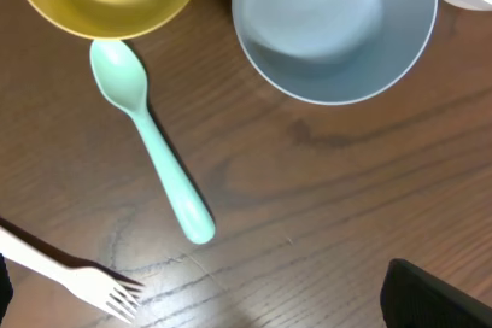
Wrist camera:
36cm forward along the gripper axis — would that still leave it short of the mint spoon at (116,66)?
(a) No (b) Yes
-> a
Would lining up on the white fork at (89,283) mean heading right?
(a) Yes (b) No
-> b
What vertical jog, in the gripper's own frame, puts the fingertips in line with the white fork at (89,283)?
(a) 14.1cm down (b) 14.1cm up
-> a
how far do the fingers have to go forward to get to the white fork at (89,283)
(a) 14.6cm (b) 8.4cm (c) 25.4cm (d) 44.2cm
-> a
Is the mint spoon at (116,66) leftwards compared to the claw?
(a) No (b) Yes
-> b
